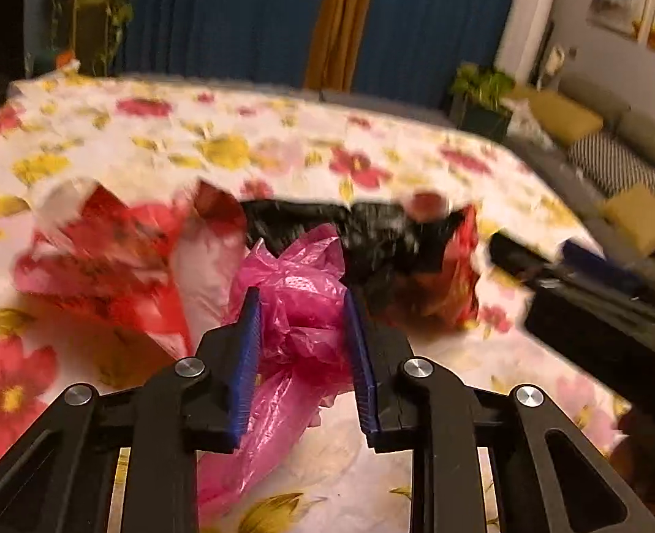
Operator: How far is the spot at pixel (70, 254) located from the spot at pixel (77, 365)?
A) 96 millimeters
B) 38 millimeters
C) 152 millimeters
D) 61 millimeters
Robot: D) 61 millimeters
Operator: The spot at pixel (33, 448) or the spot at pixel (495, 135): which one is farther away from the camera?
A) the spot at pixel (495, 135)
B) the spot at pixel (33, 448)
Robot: A) the spot at pixel (495, 135)
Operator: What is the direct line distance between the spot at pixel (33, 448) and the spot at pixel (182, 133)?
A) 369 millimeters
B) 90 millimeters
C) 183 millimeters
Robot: A) 369 millimeters
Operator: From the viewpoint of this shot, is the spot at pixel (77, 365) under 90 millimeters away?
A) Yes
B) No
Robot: B) No
